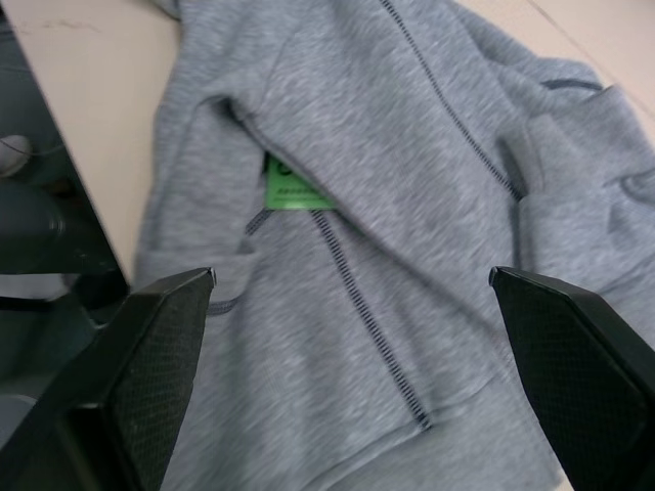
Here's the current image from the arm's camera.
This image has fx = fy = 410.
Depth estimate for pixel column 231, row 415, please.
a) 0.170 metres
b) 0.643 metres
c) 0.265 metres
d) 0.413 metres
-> a)
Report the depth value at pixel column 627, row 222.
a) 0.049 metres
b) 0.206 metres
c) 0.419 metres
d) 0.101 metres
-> b)
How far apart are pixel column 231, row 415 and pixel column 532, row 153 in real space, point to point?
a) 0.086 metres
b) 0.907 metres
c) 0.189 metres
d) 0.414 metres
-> c)
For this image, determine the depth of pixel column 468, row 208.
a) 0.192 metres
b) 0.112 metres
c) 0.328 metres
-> a)
